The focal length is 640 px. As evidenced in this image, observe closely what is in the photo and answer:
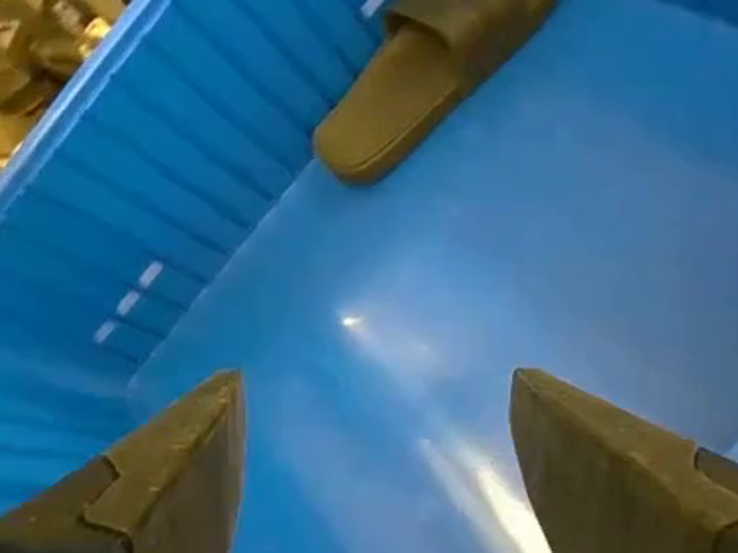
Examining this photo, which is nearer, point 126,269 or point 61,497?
point 61,497

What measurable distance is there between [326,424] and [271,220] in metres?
0.192

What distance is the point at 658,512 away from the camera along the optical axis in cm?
7.0

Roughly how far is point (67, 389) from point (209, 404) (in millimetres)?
484

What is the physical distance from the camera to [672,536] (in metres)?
0.068

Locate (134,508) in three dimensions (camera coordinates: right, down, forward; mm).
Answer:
(-22, 22, 59)

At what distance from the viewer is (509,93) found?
493 mm

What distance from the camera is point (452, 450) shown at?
0.421 m

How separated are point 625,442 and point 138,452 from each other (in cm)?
5.8

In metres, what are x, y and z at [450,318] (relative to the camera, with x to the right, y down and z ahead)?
(0.057, 0.030, 0.456)

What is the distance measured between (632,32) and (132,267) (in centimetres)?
41.8

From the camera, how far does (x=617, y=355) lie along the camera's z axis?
1.282 ft

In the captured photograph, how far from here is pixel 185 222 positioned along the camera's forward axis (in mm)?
519

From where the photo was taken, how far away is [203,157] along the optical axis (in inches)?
19.52

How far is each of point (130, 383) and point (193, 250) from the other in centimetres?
14.3

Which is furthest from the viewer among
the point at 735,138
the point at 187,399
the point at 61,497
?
the point at 735,138

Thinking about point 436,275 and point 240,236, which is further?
point 240,236

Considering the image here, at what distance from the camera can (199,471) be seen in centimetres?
7.3

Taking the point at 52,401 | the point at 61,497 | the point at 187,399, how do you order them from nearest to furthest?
the point at 61,497 → the point at 187,399 → the point at 52,401

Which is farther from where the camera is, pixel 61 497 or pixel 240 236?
pixel 240 236

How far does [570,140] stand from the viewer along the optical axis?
1.498ft

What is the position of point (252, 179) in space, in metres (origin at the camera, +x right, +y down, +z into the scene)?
(-0.099, -0.082, 0.535)

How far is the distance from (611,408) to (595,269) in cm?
34.4
